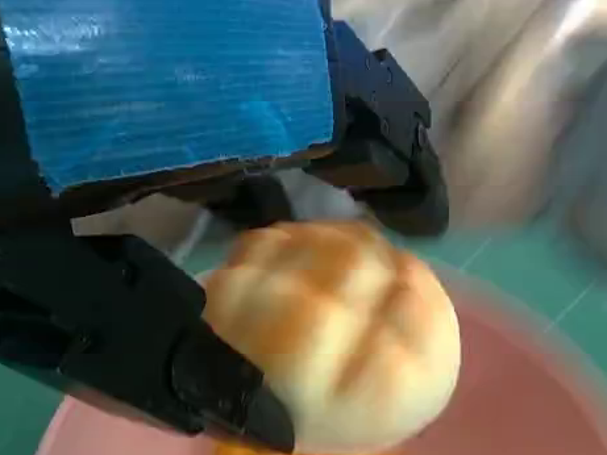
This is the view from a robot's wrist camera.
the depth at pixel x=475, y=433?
231mm
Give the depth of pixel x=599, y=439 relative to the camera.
187mm
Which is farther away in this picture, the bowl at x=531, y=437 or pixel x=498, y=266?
Pixel x=498, y=266
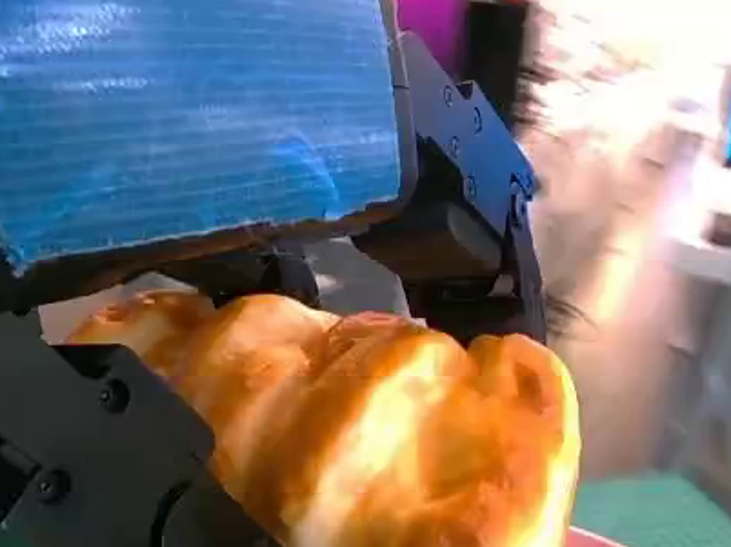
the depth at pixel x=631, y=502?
492mm
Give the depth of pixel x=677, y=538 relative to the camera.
454mm
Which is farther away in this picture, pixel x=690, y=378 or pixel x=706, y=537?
Pixel x=690, y=378
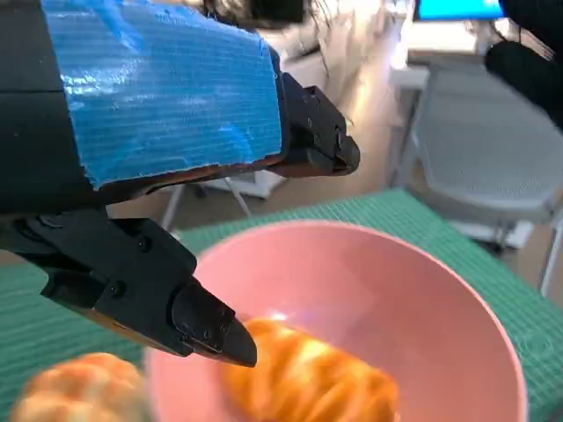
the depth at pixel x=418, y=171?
1004mm
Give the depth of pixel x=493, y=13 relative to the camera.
952mm
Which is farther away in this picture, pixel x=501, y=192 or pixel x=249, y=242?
Pixel x=501, y=192
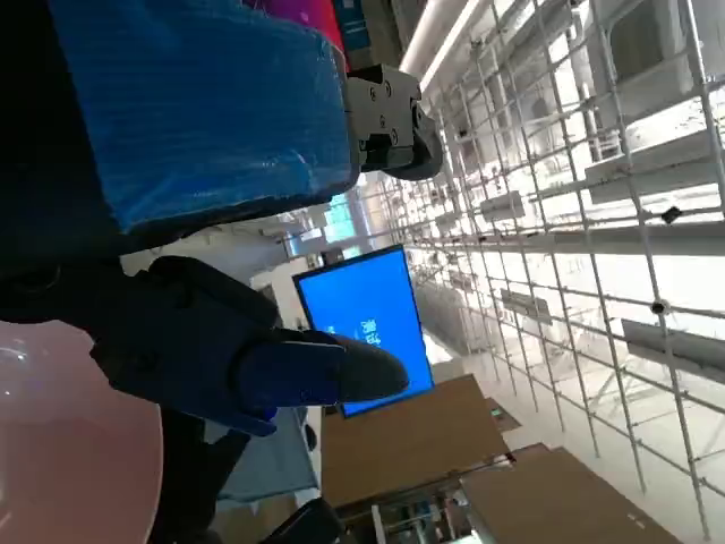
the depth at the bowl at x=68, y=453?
311mm
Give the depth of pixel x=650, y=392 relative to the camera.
3030mm
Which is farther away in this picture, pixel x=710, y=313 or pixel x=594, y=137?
Pixel x=594, y=137
